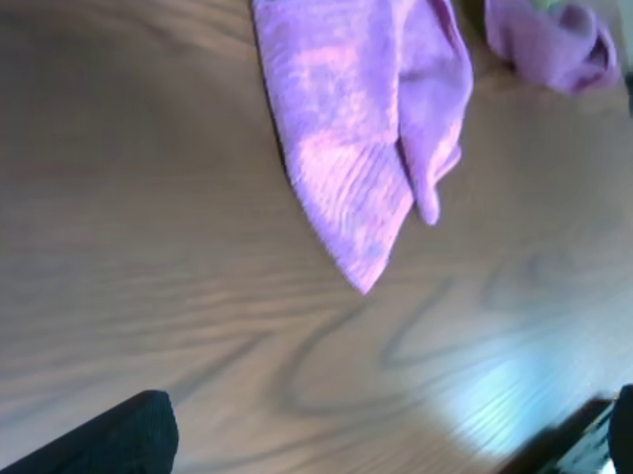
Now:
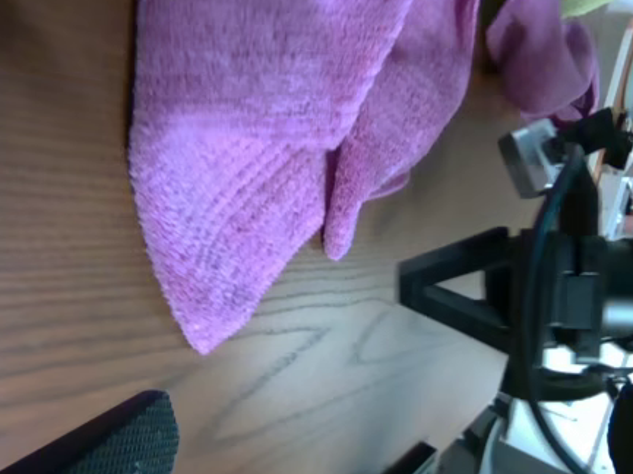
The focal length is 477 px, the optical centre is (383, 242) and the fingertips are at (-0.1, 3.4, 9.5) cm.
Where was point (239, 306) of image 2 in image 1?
[376, 257]
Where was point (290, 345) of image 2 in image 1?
[427, 291]
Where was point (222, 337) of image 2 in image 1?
[373, 279]
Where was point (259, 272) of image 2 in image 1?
[382, 235]
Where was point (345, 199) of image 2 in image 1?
[419, 174]
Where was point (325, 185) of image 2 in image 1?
[403, 170]
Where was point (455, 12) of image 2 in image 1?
[446, 38]
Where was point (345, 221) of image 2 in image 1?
[426, 190]
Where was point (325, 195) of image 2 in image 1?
[406, 177]
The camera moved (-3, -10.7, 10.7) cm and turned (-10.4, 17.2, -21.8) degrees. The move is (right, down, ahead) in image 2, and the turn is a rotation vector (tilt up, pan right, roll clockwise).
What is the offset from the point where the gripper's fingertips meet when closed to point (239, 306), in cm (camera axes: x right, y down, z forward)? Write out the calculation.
Match in image 1: (376, 257)
Lens distortion: small
Corrected for the turn = (376, 257) rotated by (10.4, -17.2, 21.8) degrees = (242, 138)
Parallax in y = 138 − 306 = -168 px
Pixels from centre = 138 − 242 = -104 px
Depth = (focal length × move down − pixels from centre × move ahead) / parallax = (477 × (-10.7) − (-104) × 10.7) / (-168) = (-5103.9 − (-1112.8)) / (-168) = -3991.1 / (-168) = 23.8 cm
Right of the camera = (x − centre x) × depth / focal length = (239 − 383) × 23.8 / 477 = -7.2 cm
Down from the camera = (y − centre y) × depth / focal length = (306 − 242) × 23.8 / 477 = 3.2 cm
From the fingertips = (right, down, depth) − fingertips = (-7.2, 3.2, 23.8) − (-0.1, 3.4, 9.5) = (-7.1, -0.2, 14.3) cm
Would the fingertips close on that exact spot? no
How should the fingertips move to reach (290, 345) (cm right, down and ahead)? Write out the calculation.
Match in image 1: (427, 291)
Lens distortion: small
Corrected for the turn = (427, 291) rotated by (10.4, -17.2, 21.8) degrees = (280, 191)
Parallax in y = 191 − 345 = -154 px
Pixels from centre = 191 − 242 = -51 px
Depth = (focal length × move down − pixels from centre × move ahead) / parallax = (477 × (-10.7) − (-51) × 10.7) / (-154) = (-5103.9 − (-545.7)) / (-154) = -4558.2 / (-154) = 29.6 cm
Right of the camera = (x − centre x) × depth / focal length = (290 − 383) × 29.6 / 477 = -5.8 cm
Down from the camera = (y − centre y) × depth / focal length = (345 − 242) × 29.6 / 477 = 6.4 cm
From the fingertips = (right, down, depth) − fingertips = (-5.8, 6.4, 29.6) − (-0.1, 3.4, 9.5) = (-5.7, 3.0, 20.1) cm
Would the fingertips close on that exact spot? no
